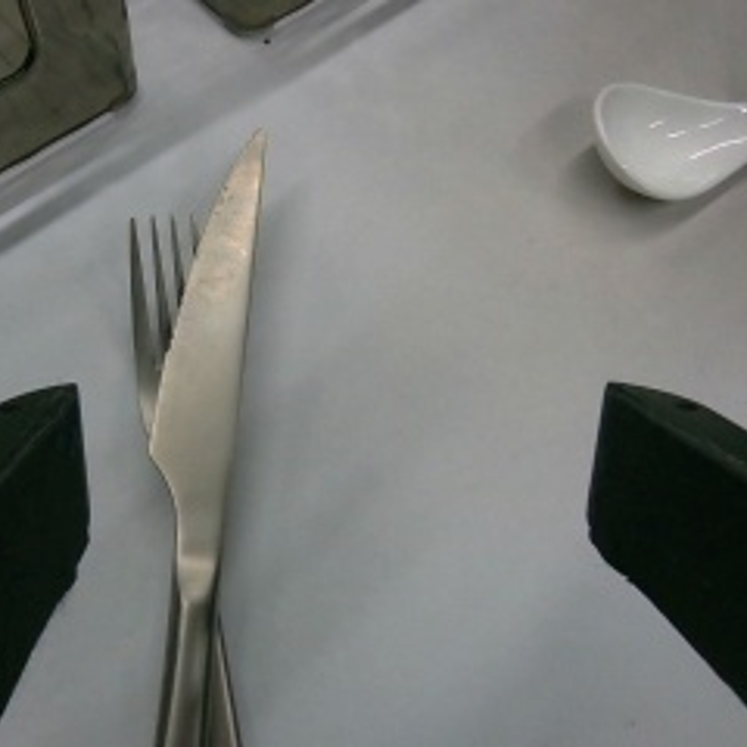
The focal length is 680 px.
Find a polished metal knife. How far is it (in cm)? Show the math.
Position in the image: (191, 443)
Endpoints: (154, 433), (235, 441)
Apparent span = sqrt((235 - 154)^2 + (441 - 433)^2) = 81 px
Physical span ≈ 2.0 cm
Distance from the camera = focal length * physical span / apparent span = 680 * 2.0 / 81 = 16.8 cm
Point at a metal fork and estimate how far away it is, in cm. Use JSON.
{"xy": [150, 337], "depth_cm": 18.8}
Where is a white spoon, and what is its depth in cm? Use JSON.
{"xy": [676, 141], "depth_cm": 22.1}
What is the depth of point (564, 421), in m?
0.192
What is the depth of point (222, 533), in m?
0.160
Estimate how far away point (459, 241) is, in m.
0.213
